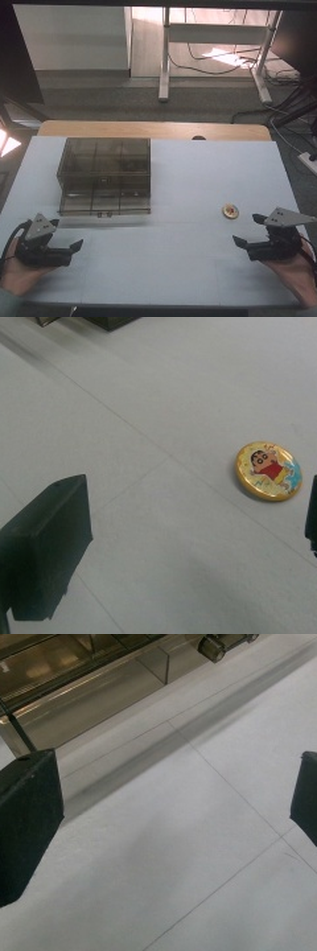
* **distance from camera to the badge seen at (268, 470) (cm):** 18.1
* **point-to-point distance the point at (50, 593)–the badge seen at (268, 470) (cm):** 15.0
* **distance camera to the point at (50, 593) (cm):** 7.1
